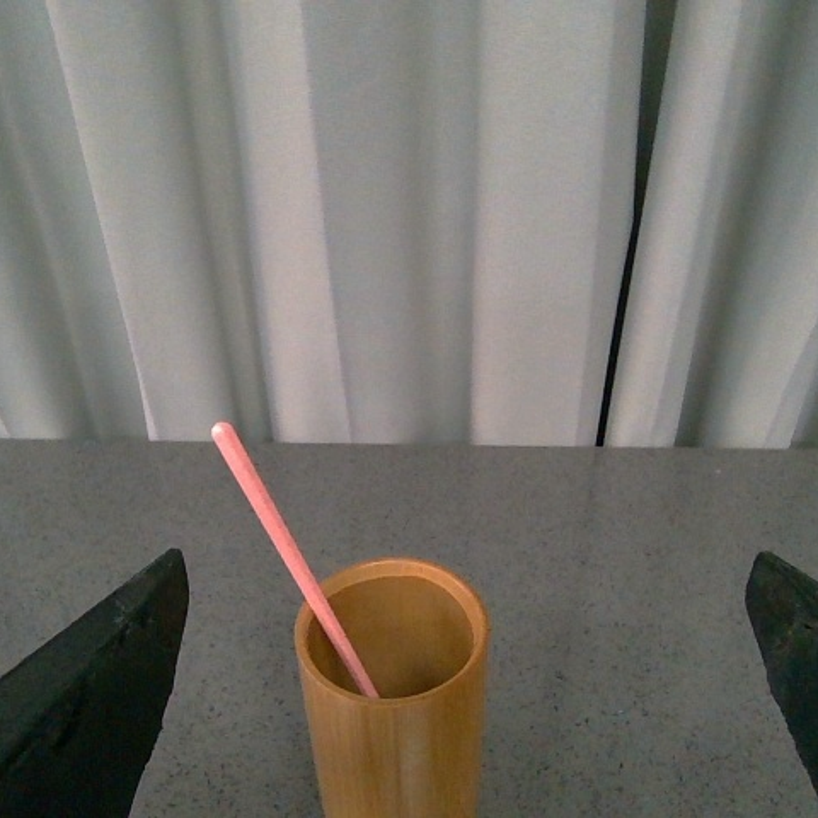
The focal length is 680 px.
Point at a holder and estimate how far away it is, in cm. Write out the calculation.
Position in the image: (394, 706)
Edge pixels: (302, 688), (484, 688)
Span in pixels = 484 − 302 = 182 px
Physical span ≈ 7.2 cm
Distance = focal length × physical span ÷ span in pixels = 680 × 7.2 ÷ 182 = 26.9 cm
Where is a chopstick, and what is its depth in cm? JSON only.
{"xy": [288, 553], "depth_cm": 25.4}
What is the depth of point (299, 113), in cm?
48.9
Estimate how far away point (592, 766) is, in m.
0.360
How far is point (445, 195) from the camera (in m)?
0.558
